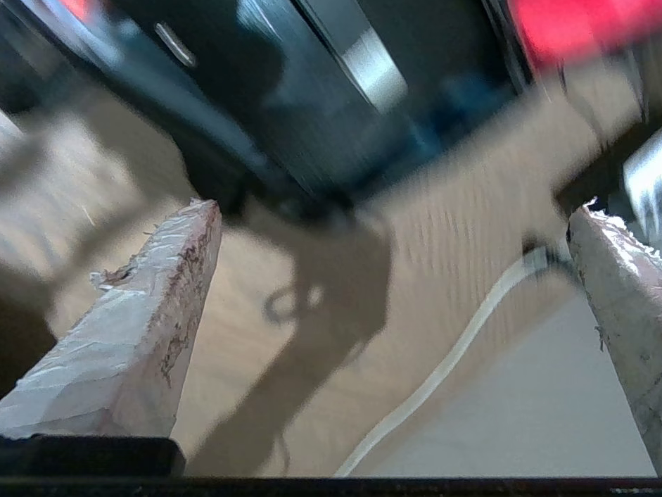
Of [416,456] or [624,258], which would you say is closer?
[624,258]

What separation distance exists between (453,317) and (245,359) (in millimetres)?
298

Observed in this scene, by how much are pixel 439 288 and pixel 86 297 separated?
1.375 feet

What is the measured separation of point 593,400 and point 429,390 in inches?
9.46

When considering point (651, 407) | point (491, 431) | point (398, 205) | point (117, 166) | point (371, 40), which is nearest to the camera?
point (651, 407)

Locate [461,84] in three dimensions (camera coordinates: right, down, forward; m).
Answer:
(0.088, -0.110, 0.302)

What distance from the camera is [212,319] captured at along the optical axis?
526mm

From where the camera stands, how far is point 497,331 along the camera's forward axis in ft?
2.306

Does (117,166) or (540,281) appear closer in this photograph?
(117,166)

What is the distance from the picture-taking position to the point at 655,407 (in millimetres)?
81

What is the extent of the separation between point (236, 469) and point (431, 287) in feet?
1.288

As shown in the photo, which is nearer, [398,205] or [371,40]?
[371,40]

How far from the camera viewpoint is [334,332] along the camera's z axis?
0.594m

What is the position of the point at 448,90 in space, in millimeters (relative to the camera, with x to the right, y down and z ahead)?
(80, -106, 301)

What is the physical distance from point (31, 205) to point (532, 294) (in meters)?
0.642

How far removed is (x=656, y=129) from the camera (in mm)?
559

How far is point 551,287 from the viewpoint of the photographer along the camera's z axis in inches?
27.15

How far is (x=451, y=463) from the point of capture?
28.64 inches

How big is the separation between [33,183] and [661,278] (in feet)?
1.459

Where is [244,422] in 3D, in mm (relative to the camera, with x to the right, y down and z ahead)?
(-116, 237, 625)

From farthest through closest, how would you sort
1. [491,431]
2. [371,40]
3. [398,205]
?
1. [491,431]
2. [398,205]
3. [371,40]

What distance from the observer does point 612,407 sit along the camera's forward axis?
0.616 meters

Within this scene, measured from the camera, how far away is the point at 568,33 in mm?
286
